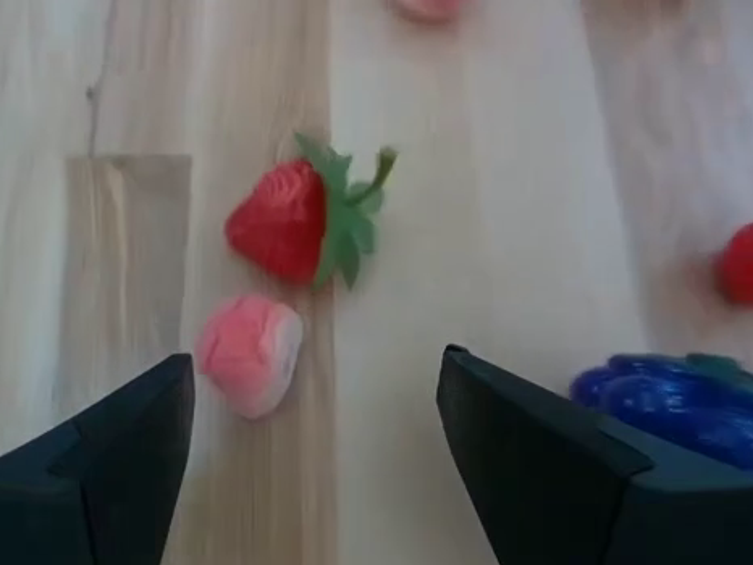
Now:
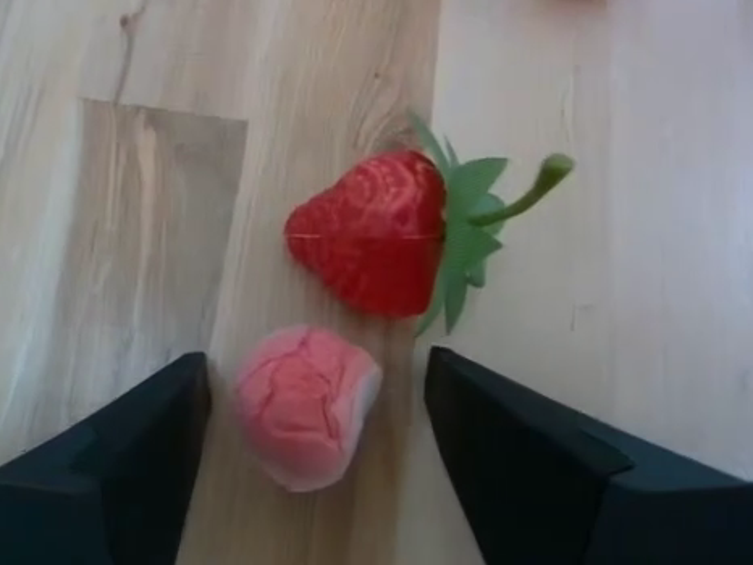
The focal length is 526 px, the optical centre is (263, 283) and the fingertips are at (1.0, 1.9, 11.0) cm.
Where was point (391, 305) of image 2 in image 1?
[298, 271]
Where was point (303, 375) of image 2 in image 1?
[238, 324]
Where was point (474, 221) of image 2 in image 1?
[348, 203]
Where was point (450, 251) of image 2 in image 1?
[330, 226]
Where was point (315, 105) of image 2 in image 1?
[240, 135]
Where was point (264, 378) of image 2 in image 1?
[212, 330]
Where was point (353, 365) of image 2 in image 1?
[273, 314]
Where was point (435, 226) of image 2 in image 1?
[318, 211]
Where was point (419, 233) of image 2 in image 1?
[308, 216]
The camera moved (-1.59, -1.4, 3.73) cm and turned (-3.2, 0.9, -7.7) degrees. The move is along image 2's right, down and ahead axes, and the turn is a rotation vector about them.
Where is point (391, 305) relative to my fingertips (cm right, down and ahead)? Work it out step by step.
Same point in image 1: (298, 271)
Lens distortion: small
With the camera's turn undone = (298, 271) rotated by (3.2, -0.9, 7.7) degrees = (293, 246)
Disparity in x = 293 - 391 = -98 px
Pixels from centre = 293 - 263 = 30 px
Depth = (focal length * move right - pixels from centre * move ahead) / disparity = (526 * (-1.59) - 30 * 3.73) / (-98) = (-836.34 - 111.9) / (-98) = -948.24 / (-98) = 9.7 cm
Right of the camera = (x - centre x) * depth / focal length = (391 - 263) * 9.7 / 526 = 2.4 cm
Down from the camera = (y - centre y) * depth / focal length = (305 - 283) * 9.7 / 526 = 0.4 cm
Offset = (right, down, depth) - fingertips = (2.4, 0.4, 9.7) - (1.0, 1.9, 11.0) = (1.4, -1.5, -1.3) cm
Between the fingers? no
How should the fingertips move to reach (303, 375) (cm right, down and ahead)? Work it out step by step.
Same point in image 1: (238, 324)
Lens distortion: small
With the camera's turn undone = (238, 324) rotated by (3.2, -0.9, 7.7) degrees = (227, 290)
Disparity in y = 290 - 375 = -85 px
Pixels from centre = 290 - 283 = 7 px
Depth = (focal length * move down - pixels from centre * move ahead) / disparity = (526 * (-1.4) - 7 * 3.73) / (-85) = (-736.4 - 26.11) / (-85) = -762.51 / (-85) = 9.0 cm
Right of the camera = (x - centre x) * depth / focal length = (303 - 263) * 9.0 / 526 = 0.7 cm
Down from the camera = (y - centre y) * depth / focal length = (375 - 283) * 9.0 / 526 = 1.6 cm
Offset = (right, down, depth) - fingertips = (0.7, 1.6, 9.0) - (1.0, 1.9, 11.0) = (-0.3, -0.3, -2.0) cm
Between the fingers? yes
